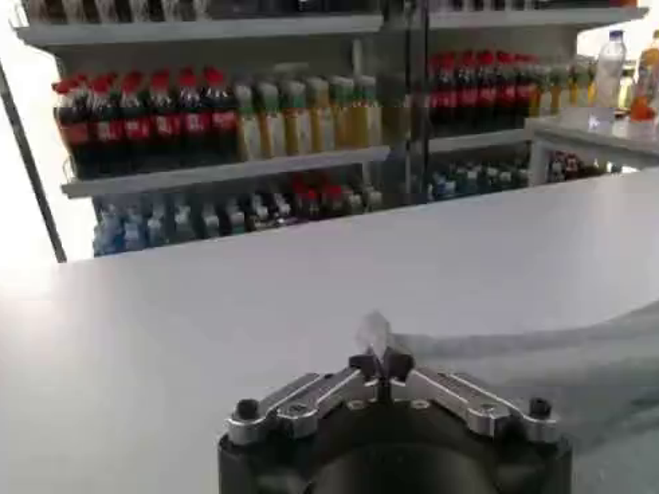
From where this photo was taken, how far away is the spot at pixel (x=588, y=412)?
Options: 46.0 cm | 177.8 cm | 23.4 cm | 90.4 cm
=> 23.4 cm
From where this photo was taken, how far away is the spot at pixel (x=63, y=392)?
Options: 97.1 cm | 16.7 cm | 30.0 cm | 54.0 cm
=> 30.0 cm
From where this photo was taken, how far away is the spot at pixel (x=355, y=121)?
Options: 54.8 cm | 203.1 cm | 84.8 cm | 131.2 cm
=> 131.2 cm
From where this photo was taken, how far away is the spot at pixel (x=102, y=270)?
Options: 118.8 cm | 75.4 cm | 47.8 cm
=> 47.8 cm
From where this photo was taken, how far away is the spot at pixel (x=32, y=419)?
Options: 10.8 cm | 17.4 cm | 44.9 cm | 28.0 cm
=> 28.0 cm
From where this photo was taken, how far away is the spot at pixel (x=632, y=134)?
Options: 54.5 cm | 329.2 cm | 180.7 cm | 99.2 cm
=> 99.2 cm
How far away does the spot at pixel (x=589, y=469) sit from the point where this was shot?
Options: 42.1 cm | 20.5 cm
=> 20.5 cm
